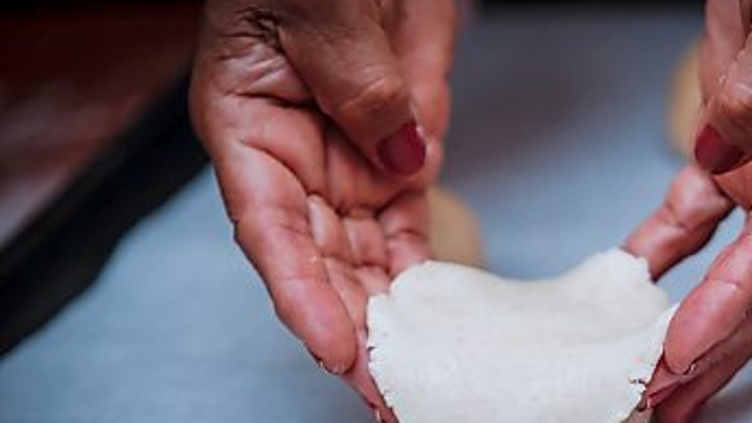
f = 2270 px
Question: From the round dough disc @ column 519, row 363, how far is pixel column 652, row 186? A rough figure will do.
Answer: ~8 inches

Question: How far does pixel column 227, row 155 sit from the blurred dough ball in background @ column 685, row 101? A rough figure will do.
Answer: ~8 inches

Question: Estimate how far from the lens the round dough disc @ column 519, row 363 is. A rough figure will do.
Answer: ~24 inches

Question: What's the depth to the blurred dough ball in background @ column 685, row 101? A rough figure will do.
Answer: ~32 inches

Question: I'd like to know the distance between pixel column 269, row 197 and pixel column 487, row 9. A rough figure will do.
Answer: ~14 inches

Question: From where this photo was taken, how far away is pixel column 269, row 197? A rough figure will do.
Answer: ~26 inches

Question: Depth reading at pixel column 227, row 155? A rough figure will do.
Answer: ~26 inches

